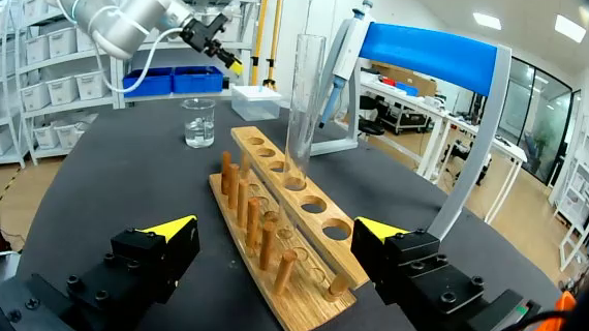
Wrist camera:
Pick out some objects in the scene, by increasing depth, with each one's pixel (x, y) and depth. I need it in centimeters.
glass beaker: [198, 118]; 38.0 cm
white storage bin: [251, 102]; 54.7 cm
blue plastic bin: [158, 81]; 146.4 cm
blue plastic bin: [186, 79]; 155.5 cm
cardboard box: [426, 87]; 269.6 cm

